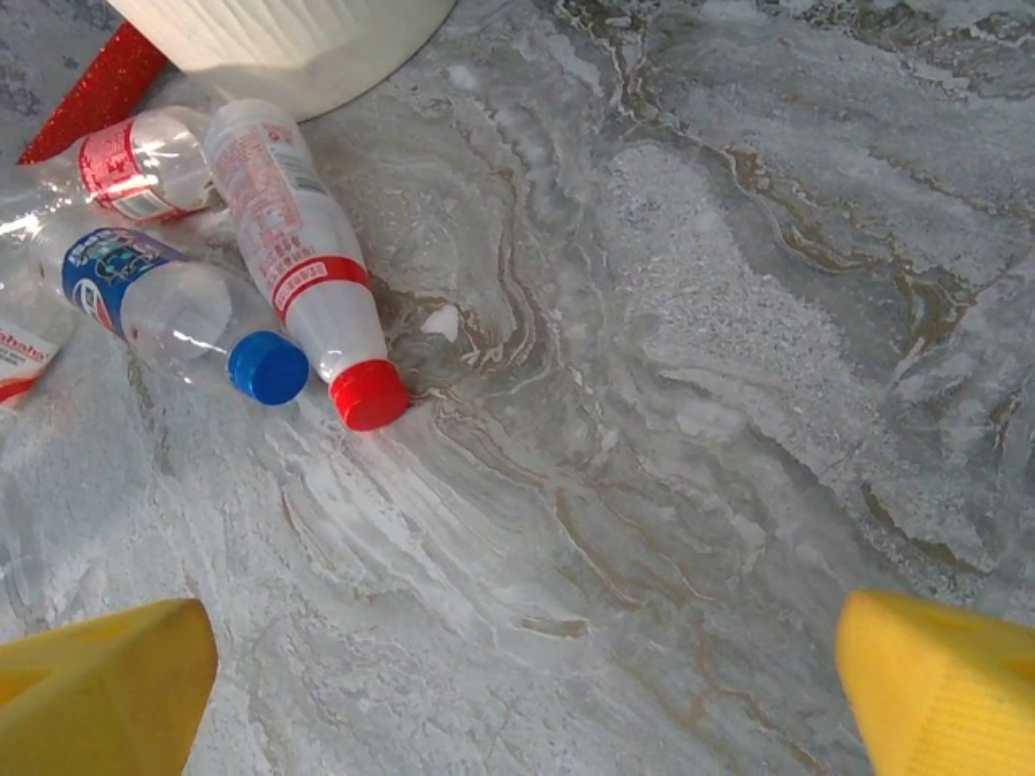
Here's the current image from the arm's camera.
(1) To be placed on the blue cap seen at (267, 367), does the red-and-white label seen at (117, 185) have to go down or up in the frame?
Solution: Down.
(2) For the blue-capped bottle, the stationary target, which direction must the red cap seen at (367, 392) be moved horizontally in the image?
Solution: Left.
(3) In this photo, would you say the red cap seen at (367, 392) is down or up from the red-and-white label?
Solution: Down.
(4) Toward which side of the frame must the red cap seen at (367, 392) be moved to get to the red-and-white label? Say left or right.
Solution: Left.
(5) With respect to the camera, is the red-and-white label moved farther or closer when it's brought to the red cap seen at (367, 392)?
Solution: Closer.
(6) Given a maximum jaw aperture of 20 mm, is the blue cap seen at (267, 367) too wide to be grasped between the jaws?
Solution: Yes.
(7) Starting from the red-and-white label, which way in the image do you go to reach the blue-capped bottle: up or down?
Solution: Down.
